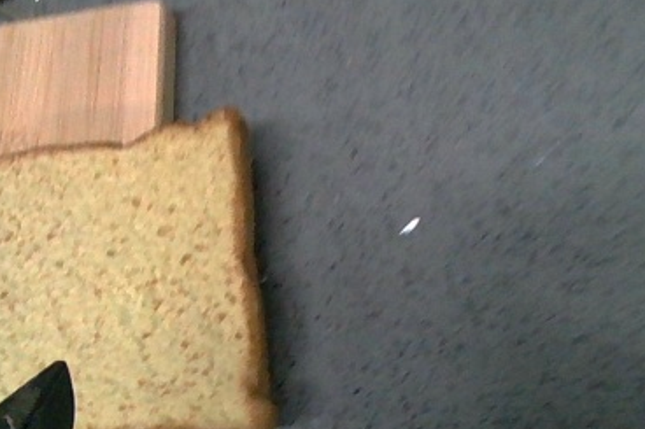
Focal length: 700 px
the slice left or right of hand	Left.
gripper approach offset of the slice	134 millimetres.
